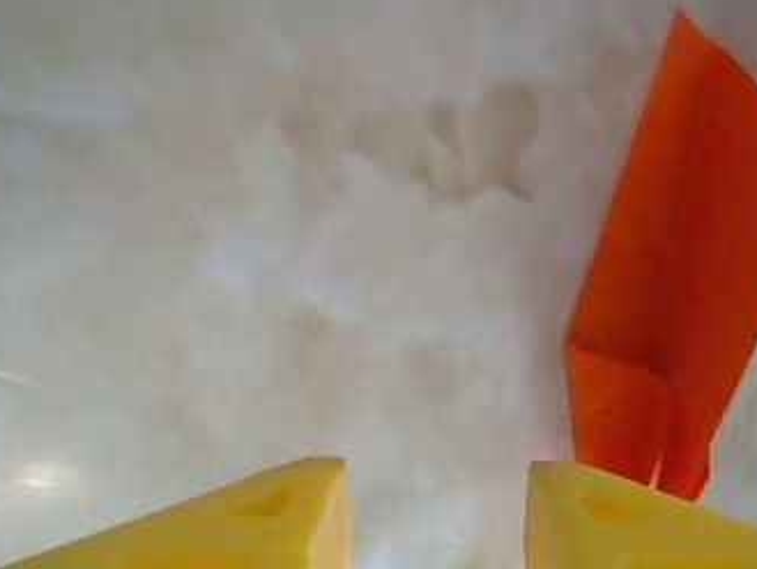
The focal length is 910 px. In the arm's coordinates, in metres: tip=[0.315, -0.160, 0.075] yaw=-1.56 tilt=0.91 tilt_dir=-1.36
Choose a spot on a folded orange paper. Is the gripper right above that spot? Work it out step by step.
Folded orange paper: pixel (705, 213)
Where the gripper would land: (106, 332)
Gap right in the picture ≈ 0.179 m
Gap up in the picture ≈ -0.026 m (as if seen from straight overhead; perspective puts the point's pixel above the landing spot)
Picture right, in the arm's axes = (cos(yaw), sin(yaw)) = (cos(-1.56), sin(-1.56)) = (0.011, -1.000)
Picture up, in the arm's axes = (-sin(yaw), cos(yaw)) = (1.000, 0.011)
Move = gap right × picture right + gap up × picture up = 0.179 × (0.011, -1.000) + (-0.026) × (1.000, 0.011) = (-0.024, -0.179) m
New position = tip + move = (0.315, -0.160) + (-0.024, -0.179) = (0.291, -0.339) m
Length of the move = √((-0.024)² + (-0.179)²) = 0.181 m
Lined up (within 0.02 m)? 0.181 ≥ 0.02, so no
